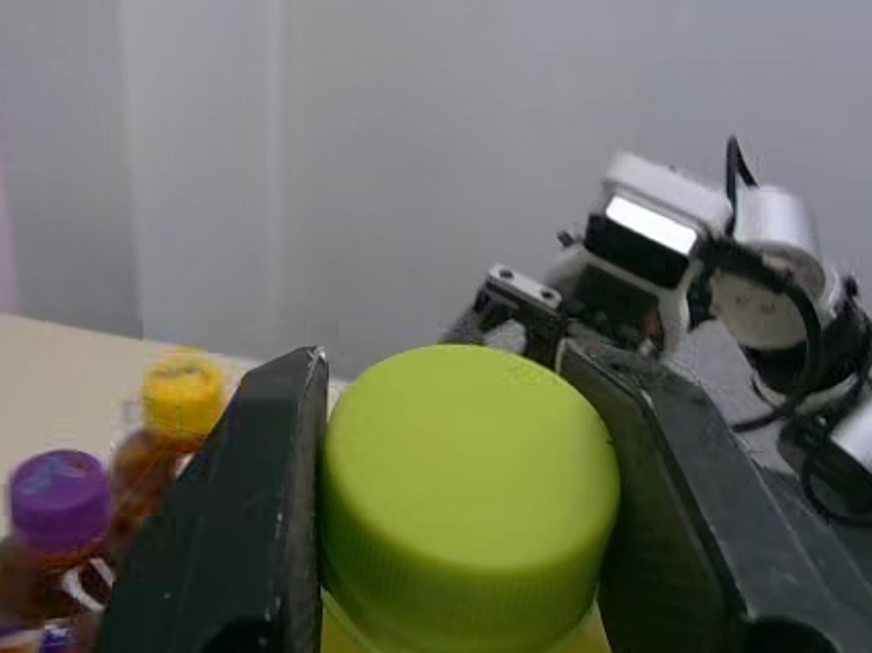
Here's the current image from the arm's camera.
| estimated width of the purple cap | 1.1 inches. |
